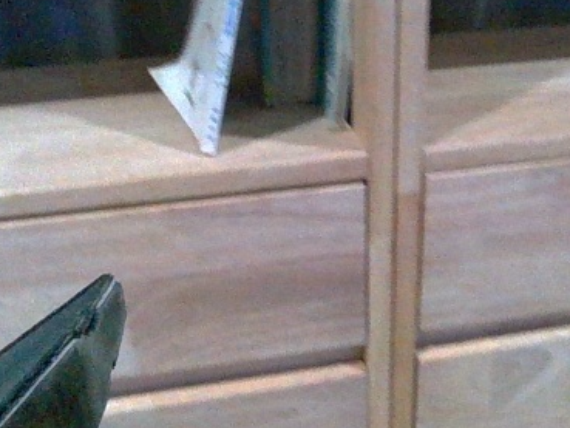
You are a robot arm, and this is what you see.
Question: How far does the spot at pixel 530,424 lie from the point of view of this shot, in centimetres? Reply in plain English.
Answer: 51.7cm, roughly.

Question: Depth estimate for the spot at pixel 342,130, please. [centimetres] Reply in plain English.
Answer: Depth: 40.9cm.

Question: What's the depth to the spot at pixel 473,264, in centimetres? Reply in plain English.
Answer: It's about 42.7cm away.

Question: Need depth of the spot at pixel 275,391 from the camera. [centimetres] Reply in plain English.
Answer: Looks like 45.5cm.

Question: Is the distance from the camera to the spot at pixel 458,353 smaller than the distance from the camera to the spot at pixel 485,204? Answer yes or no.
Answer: No

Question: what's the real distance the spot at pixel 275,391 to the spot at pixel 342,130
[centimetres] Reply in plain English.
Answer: Around 19.4cm.

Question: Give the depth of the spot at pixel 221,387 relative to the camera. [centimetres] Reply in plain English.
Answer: Approximately 45.1cm.

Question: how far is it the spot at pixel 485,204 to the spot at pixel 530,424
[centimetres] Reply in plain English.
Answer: Looks like 22.5cm.

